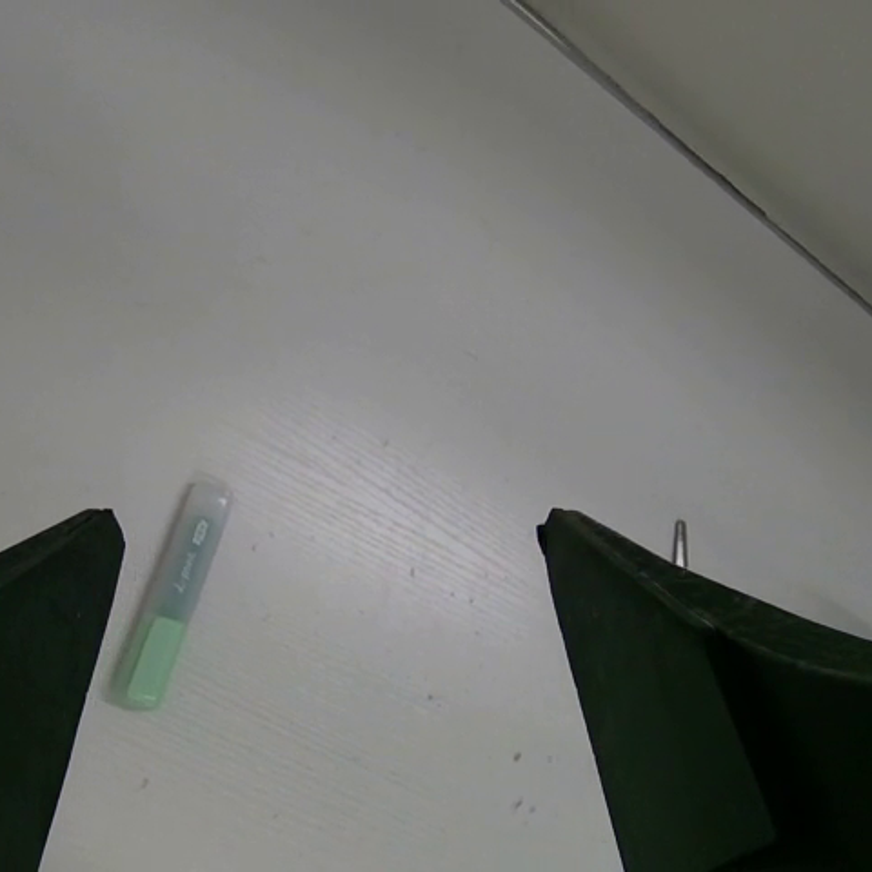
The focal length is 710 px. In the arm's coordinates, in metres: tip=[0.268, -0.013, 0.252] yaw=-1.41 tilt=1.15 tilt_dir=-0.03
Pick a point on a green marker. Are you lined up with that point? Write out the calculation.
Green marker: pixel (173, 596)
Going straight down, the gripper lands at: (171, 573)
Offset right in the image ≈ 0.001 m
Offset up in the image ≈ -0.011 m
Image right, in the arm's axes = (cos(yaw), sin(yaw)) = (cos(-1.41), sin(-1.41)) = (0.160, -0.987)
Image up, in the arm's axes = (-sin(yaw), cos(yaw)) = (0.987, 0.160)
Move = offset right × image right + offset up × image up = 0.001 × (0.160, -0.987) + (-0.011) × (0.987, 0.160) = (-0.011, -0.003) m
Goal = tip + move = (0.268, -0.013) + (-0.011, -0.003) = (0.257, -0.016) m
Distance to move = √((-0.011)² + (-0.003)²) = 0.011 m
Lined up (within 0.02 m)? 0.011 < 0.02, so yes
